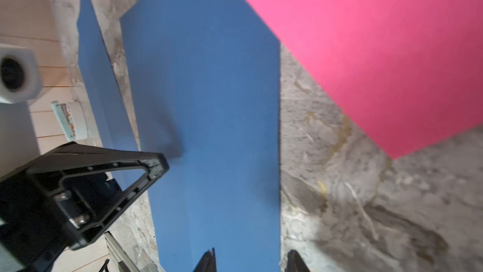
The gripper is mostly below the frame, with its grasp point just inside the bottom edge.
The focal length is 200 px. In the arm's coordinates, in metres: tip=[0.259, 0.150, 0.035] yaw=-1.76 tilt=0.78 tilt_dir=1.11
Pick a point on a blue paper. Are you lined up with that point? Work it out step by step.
Blue paper: at (201, 48)
Spot straight below the gripper: (288, 234)
Gap right in the picture ≈ -0.068 m
Gap up in the picture ≈ 0.096 m
Picture right, in the arm's axes = (cos(yaw), sin(yaw)) = (cos(-1.76), sin(-1.76)) = (-0.188, -0.982)
Picture up, in the arm's axes = (-sin(yaw), cos(yaw)) = (0.982, -0.188)
Move = gap right × picture right + gap up × picture up = -0.068 × (-0.188, -0.982) + 0.096 × (0.982, -0.188) = (0.107, 0.049) m
New position = tip + move = (0.259, 0.150) + (0.107, 0.049) = (0.366, 0.199) m
Distance to move = √(0.107² + 0.049²) = 0.118 m
Lined up (within 0.02 m)? 0.118 ≥ 0.02, so no
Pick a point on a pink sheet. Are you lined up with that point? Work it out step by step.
Pink sheet: at (426, 47)
Spot straight below the gripper: (288, 234)
Gap right in the picture ≈ 0.046 m
Gap up in the picture ≈ 0.085 m
Picture right, in the arm's axes = (cos(yaw), sin(yaw)) = (cos(-1.76), sin(-1.76)) = (-0.188, -0.982)
Picture up, in the arm's axes = (-sin(yaw), cos(yaw)) = (0.982, -0.188)
Move = gap right × picture right + gap up × picture up = 0.046 × (-0.188, -0.982) + 0.085 × (0.982, -0.188) = (0.075, -0.061) m
New position = tip + move = (0.259, 0.150) + (0.075, -0.061) = (0.334, 0.089) m
Distance to move = √(0.075² + (-0.061)²) = 0.097 m
Lined up (within 0.02 m)? 0.097 ≥ 0.02, so no
